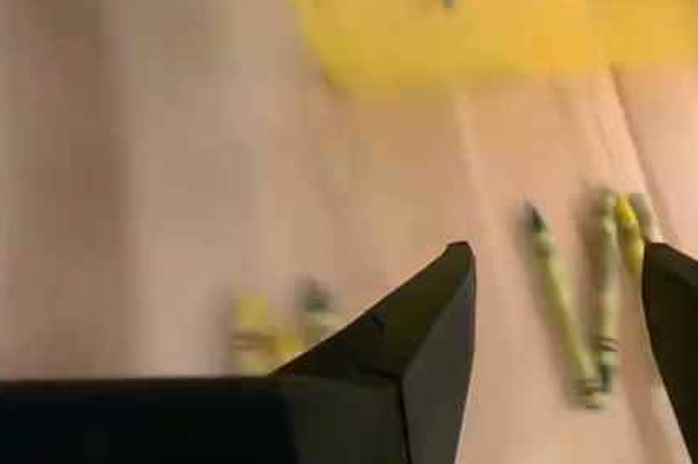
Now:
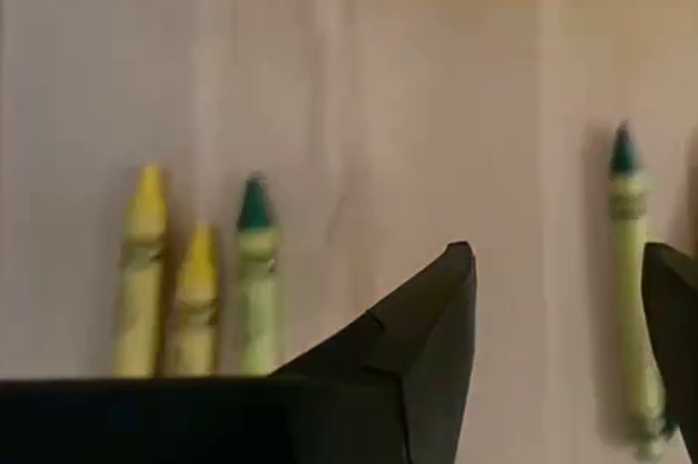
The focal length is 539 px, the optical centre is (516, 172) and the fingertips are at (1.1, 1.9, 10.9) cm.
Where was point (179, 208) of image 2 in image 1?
[272, 314]
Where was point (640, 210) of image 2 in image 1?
[553, 249]
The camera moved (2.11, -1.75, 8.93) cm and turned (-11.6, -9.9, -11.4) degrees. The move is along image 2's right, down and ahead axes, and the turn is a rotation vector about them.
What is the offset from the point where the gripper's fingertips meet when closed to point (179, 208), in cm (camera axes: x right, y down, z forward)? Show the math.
Match in image 1: (272, 314)
Lens distortion: small
With the camera's turn undone = (272, 314) rotated by (11.6, 9.9, 11.4) degrees = (370, 160)
Disparity in x = 370 - 179 = 191 px
Pixels from centre = 370 - 516 = -146 px
Depth = (focal length · move right - pixels from centre · move ahead) / disparity = (539 · 2.11 - (-146) · 8.93) / 191 = (1137.29 - (-1303.78)) / 191 = 2441.07 / 191 = 12.8 cm
Right of the camera = (x - centre x) · depth / focal length = (179 - 516) · 12.8 / 539 = -8.0 cm
Down from the camera = (y - centre y) · depth / focal length = (208 - 172) · 12.8 / 539 = 0.9 cm
From the fingertips = (right, down, depth) - fingertips = (-8.0, 0.9, 12.8) - (1.1, 1.9, 10.9) = (-9.1, -1.0, 1.9) cm
Between the fingers? no
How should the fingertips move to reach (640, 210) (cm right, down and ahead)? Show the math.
Match in image 1: (553, 249)
Lens distortion: small
With the camera's turn undone = (553, 249) rotated by (11.6, 9.9, 11.4) degrees = (642, 156)
Disparity in y = 156 - 210 = -54 px
Pixels from centre = 156 - 172 = -16 px
Depth = (focal length · move down - pixels from centre · move ahead) / disparity = (539 · (-1.75) - (-16) · 8.93) / (-54) = (-943.25 - (-142.88)) / (-54) = -800.37 / (-54) = 14.8 cm
Right of the camera = (x - centre x) · depth / focal length = (640 - 516) · 14.8 / 539 = 3.4 cm
Down from the camera = (y - centre y) · depth / focal length = (210 - 172) · 14.8 / 539 = 1.0 cm
From the fingertips = (right, down, depth) - fingertips = (3.4, 1.0, 14.8) - (1.1, 1.9, 10.9) = (2.3, -0.9, 3.9) cm
Between the fingers? no
